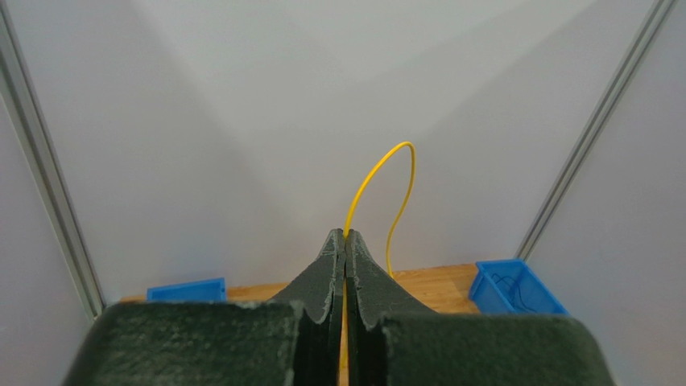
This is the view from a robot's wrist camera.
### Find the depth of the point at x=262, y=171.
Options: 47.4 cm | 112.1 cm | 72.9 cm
72.9 cm

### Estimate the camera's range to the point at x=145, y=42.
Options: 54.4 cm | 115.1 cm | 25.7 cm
54.4 cm

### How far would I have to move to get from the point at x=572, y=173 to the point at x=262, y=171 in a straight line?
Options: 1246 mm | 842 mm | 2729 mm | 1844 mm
842 mm

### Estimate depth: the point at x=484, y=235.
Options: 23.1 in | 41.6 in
41.6 in

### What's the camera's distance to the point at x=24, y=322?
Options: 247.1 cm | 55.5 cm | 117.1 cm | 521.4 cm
55.5 cm

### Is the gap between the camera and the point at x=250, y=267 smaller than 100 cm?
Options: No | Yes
Yes

